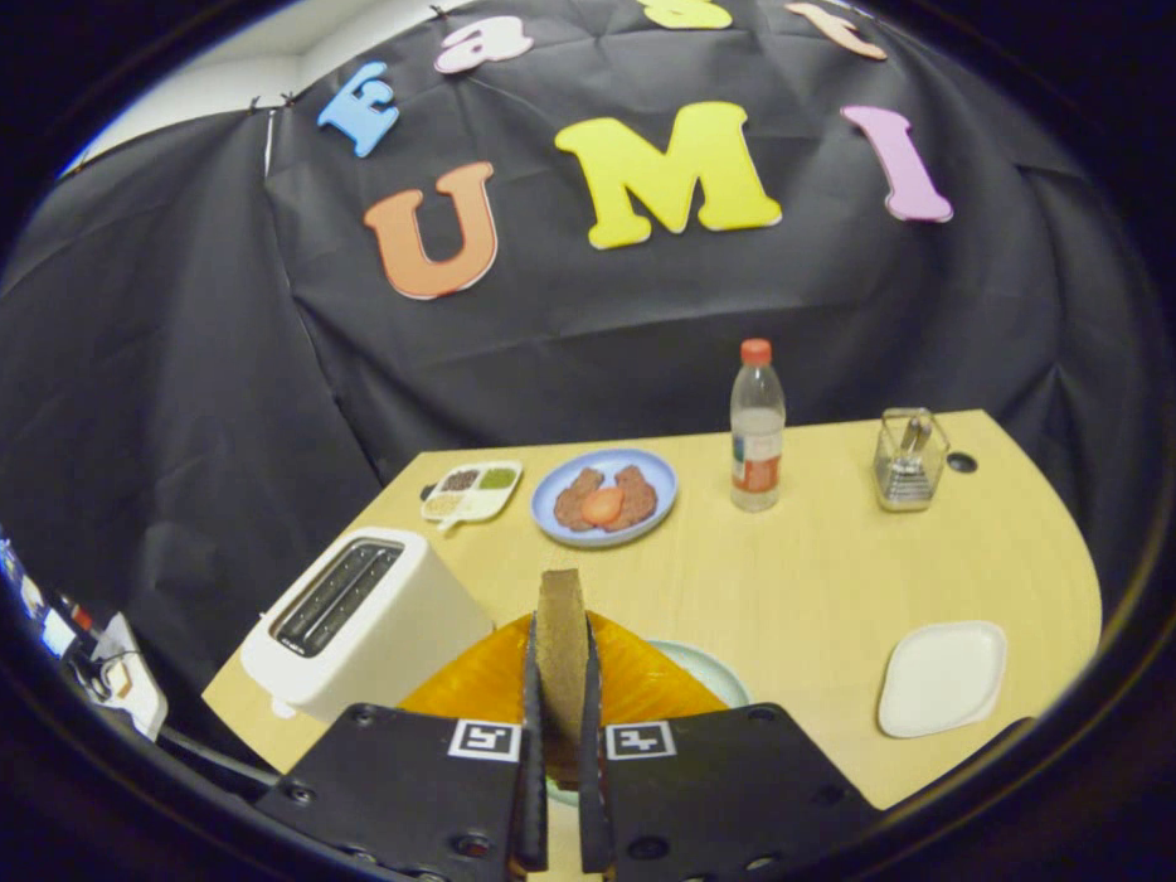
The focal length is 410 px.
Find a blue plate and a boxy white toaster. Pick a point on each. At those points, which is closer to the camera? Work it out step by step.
Blue plate: at (604, 461), depth ≈ 64.9 cm
Boxy white toaster: at (375, 619), depth ≈ 24.3 cm
Comparison: 24.3 < 64.9
Closer: boxy white toaster
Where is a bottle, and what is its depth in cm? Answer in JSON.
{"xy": [756, 392], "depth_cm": 40.6}
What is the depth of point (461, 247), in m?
0.740
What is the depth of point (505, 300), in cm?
77.6
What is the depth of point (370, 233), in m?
0.752
